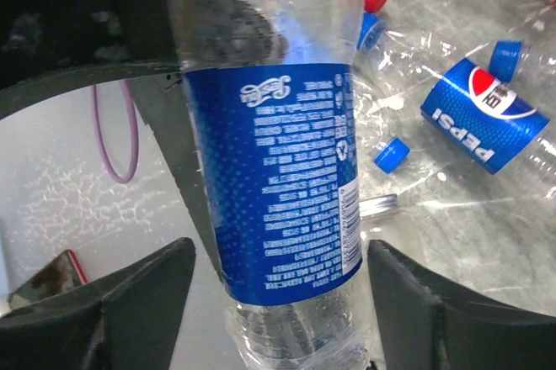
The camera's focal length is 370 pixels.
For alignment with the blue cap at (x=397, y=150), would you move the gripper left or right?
Easy: right.
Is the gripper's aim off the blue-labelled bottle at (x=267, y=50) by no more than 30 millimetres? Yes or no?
No
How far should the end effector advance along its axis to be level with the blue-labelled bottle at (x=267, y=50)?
About 21 millimetres, forward only.
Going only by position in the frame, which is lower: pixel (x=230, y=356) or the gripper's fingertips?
Pixel (x=230, y=356) is lower in the frame.
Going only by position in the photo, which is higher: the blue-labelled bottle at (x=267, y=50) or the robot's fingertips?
In the photo, the blue-labelled bottle at (x=267, y=50) appears higher than the robot's fingertips.
